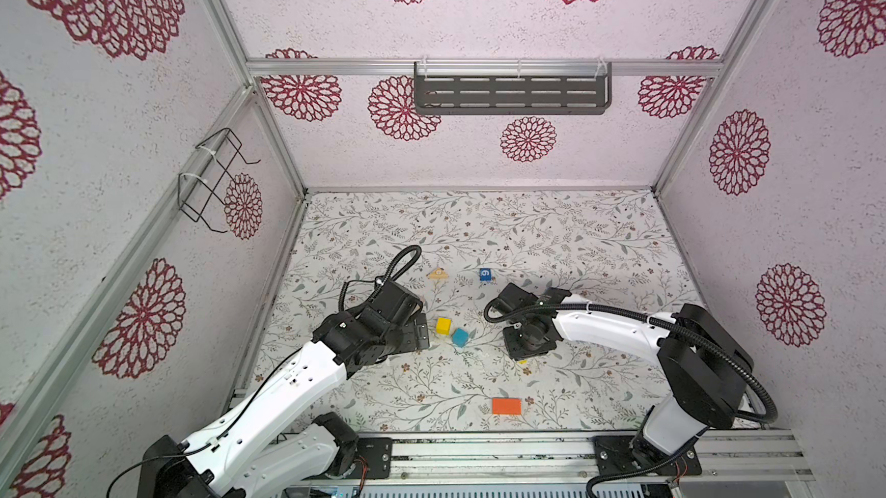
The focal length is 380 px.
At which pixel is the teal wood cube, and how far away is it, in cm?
(460, 337), 92.4 cm
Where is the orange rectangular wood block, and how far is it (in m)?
(499, 406), 0.820 m
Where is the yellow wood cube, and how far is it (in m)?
(443, 325), 0.913 m
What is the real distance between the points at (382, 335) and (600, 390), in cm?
54.0
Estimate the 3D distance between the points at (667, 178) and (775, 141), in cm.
38.5
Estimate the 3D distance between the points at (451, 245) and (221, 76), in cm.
70.5
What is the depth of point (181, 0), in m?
0.754
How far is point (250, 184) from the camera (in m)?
1.007
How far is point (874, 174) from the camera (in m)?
0.631
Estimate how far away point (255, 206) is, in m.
1.038
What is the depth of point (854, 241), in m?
0.664
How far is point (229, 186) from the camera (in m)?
0.917
